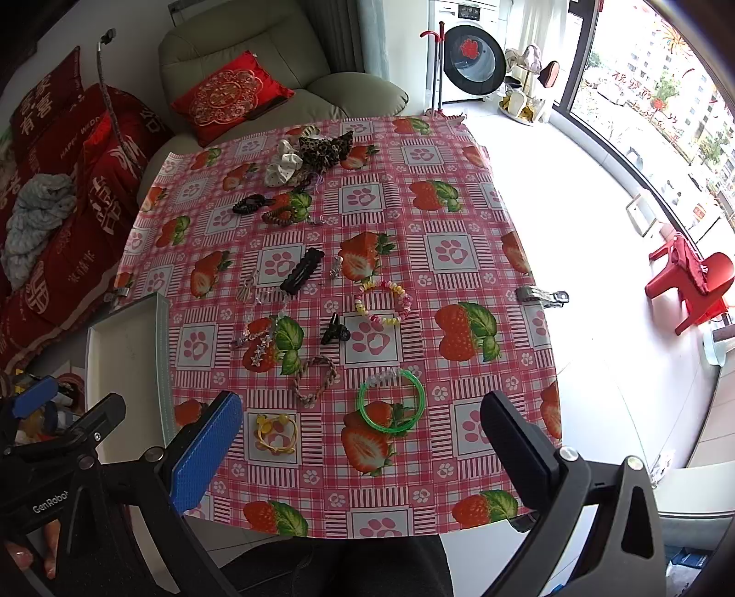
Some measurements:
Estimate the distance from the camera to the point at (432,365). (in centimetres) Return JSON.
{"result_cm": 33.1}

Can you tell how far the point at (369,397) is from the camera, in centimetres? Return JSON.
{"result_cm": 32.2}

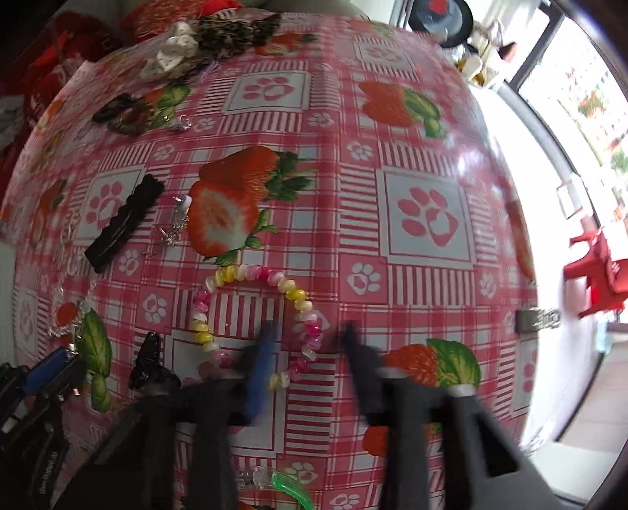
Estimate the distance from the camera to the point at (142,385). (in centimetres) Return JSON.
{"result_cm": 10.9}

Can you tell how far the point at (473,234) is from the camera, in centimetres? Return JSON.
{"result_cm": 14.8}

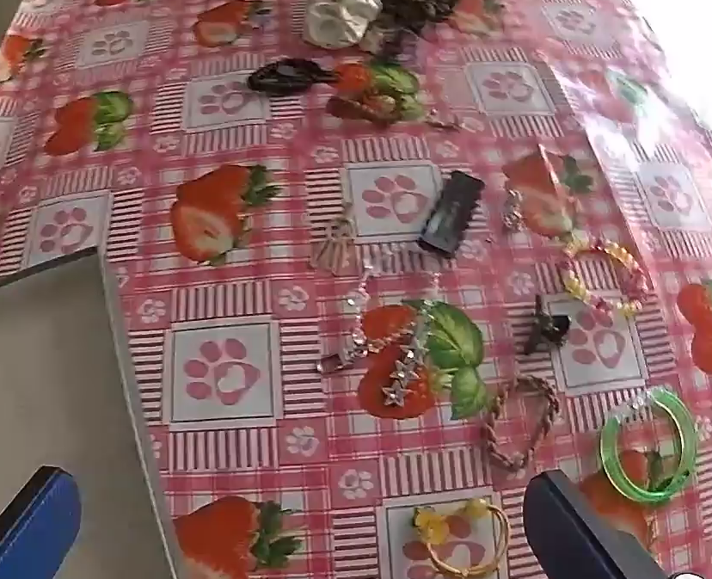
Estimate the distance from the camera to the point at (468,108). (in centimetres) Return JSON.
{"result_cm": 43.8}

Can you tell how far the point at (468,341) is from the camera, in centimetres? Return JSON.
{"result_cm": 34.1}

